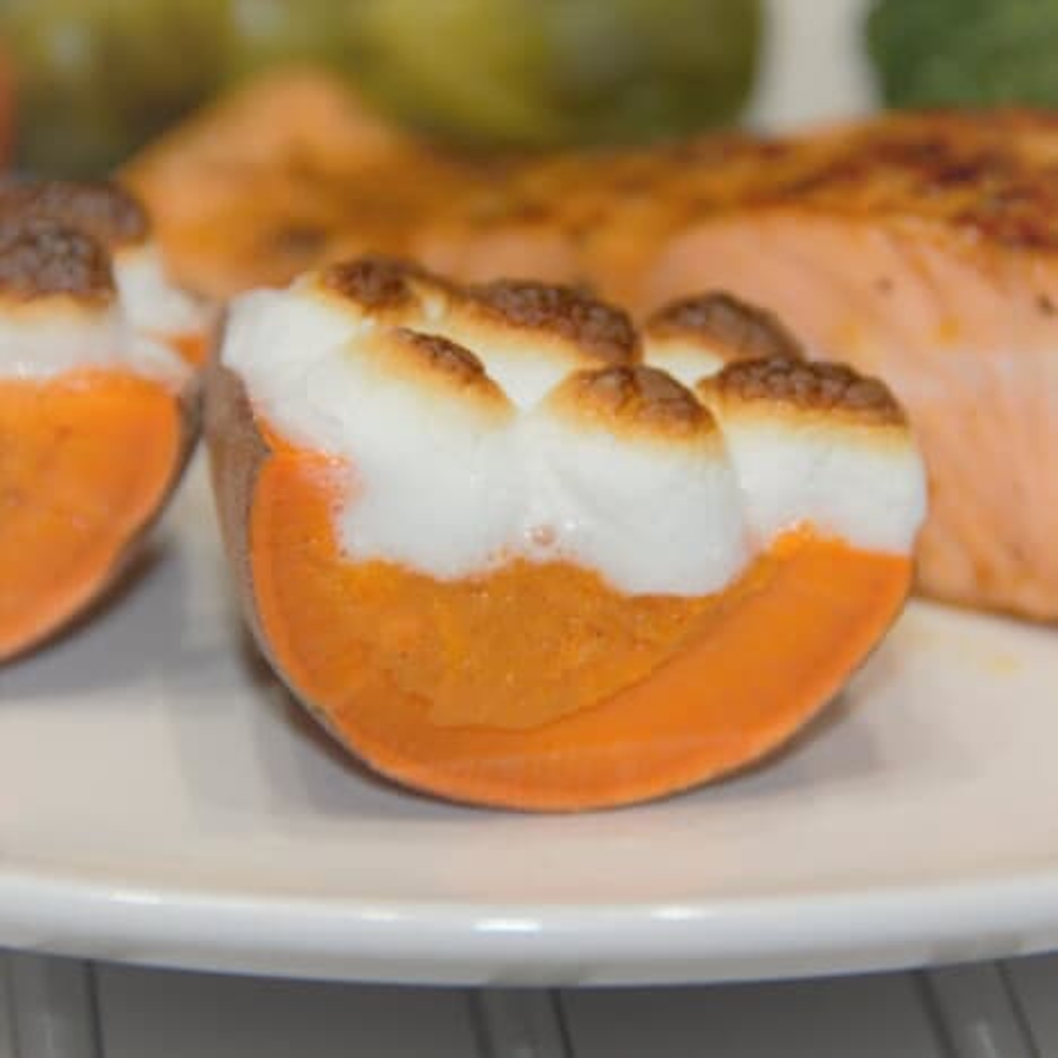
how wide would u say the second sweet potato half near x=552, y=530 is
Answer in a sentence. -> Edge to edge, the second sweet potato half near x=552, y=530 spans 5.6 cm.
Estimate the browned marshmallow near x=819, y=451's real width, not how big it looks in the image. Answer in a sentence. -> The true width of the browned marshmallow near x=819, y=451 is 1.6 cm.
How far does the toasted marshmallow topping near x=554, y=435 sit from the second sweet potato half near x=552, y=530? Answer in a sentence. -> The distance of the second sweet potato half near x=552, y=530 from the toasted marshmallow topping near x=554, y=435 is about 0.8 cm.
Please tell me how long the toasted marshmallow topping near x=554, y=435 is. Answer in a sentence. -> In the real world, the longest dimension of the toasted marshmallow topping near x=554, y=435 is about 5.7 cm.
